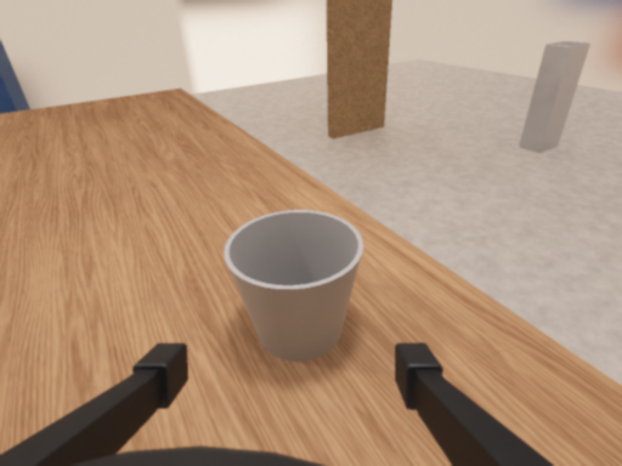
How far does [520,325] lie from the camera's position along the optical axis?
0.289 m

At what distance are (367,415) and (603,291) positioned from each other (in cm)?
156.2

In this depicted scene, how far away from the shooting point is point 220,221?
0.437 metres

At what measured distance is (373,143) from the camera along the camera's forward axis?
2803 mm

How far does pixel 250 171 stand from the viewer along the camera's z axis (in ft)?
1.818

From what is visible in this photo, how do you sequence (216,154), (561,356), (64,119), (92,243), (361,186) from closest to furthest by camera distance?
(561,356) → (92,243) → (216,154) → (64,119) → (361,186)

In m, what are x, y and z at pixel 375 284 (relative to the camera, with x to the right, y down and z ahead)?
(0.057, 0.045, 0.335)

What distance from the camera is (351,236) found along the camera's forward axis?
0.266 meters

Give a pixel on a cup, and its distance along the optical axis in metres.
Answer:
[295,261], 0.305 metres

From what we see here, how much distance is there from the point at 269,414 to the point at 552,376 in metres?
0.185

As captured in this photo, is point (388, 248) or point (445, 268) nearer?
point (445, 268)

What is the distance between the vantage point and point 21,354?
283mm

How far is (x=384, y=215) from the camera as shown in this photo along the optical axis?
6.317 feet

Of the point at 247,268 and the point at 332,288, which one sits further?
the point at 247,268

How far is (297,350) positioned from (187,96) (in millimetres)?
889

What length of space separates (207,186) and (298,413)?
357mm

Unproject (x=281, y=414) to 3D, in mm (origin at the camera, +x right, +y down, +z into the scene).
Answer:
(-18, 112, 236)

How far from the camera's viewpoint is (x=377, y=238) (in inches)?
15.58
